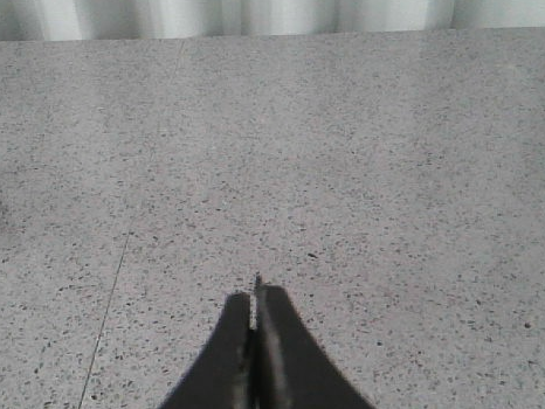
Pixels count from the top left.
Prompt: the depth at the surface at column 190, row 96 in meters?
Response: 0.538

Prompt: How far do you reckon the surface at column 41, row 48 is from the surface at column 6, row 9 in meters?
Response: 0.079

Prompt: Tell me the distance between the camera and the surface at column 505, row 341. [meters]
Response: 0.322

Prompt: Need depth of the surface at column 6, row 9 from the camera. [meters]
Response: 0.652

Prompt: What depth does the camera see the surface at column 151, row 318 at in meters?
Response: 0.333

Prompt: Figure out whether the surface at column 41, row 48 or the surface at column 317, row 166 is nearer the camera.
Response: surface at column 317, row 166

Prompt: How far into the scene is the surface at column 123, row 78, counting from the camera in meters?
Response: 0.567

